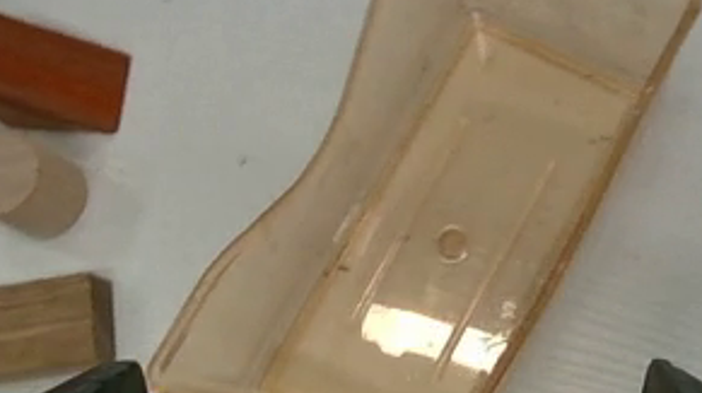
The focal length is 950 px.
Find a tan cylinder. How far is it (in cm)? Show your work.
Position in the image: (20, 184)
Opposite edges: (2, 223), (41, 146)
Size in the image = sqrt((41 - 2)**2 + (223 - 146)**2) = 86 px
True size ~ 2.7 cm
Distance = focal length * true size / size in the image = 950 * 2.7 / 86 = 29.8 cm
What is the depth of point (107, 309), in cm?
31.2
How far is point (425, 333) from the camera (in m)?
0.301
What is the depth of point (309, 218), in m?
0.300
